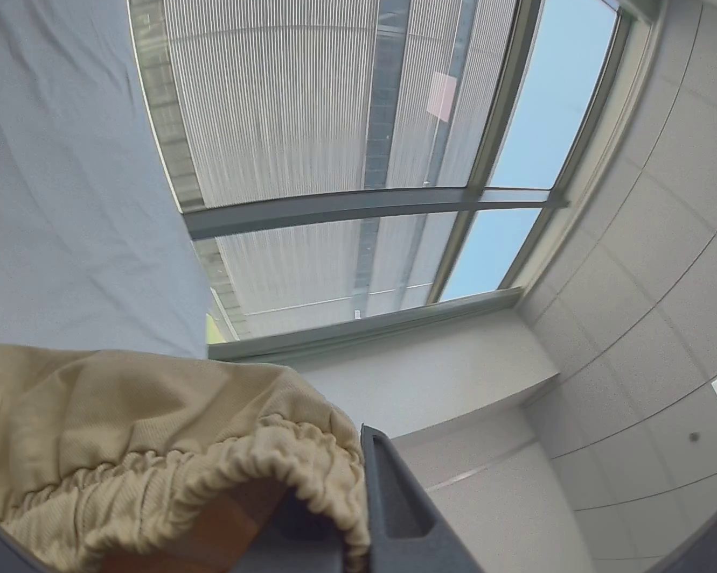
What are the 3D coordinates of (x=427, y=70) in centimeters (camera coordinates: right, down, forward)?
(32.4, -98.2, 105.6)

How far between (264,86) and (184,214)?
0.734 meters

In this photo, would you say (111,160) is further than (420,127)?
No

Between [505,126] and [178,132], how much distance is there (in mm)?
1631

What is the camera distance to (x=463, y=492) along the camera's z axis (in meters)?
2.007

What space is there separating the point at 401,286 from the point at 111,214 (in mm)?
1807

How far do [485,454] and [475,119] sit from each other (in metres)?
2.678

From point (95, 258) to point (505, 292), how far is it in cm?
280.7

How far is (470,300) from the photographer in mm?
2358

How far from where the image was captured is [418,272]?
2.028m

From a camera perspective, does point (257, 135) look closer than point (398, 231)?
Yes

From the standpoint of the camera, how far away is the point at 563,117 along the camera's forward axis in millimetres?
1411

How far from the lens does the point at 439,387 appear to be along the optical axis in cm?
200.2

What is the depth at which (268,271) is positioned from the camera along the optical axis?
1.564 m

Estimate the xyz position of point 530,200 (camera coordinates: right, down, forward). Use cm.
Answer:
(121.8, -60.7, 174.5)

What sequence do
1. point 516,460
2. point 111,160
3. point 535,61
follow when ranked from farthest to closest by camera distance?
1. point 516,460
2. point 535,61
3. point 111,160

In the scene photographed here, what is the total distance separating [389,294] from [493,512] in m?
2.188

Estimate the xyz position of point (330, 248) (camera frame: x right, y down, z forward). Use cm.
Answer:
(-16.2, -21.8, 159.3)

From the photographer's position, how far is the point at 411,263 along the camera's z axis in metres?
1.923

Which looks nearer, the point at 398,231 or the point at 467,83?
the point at 467,83

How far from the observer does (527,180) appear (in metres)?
1.758

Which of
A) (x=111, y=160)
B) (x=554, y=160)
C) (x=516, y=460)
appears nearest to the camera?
(x=111, y=160)

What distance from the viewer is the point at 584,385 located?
1869mm
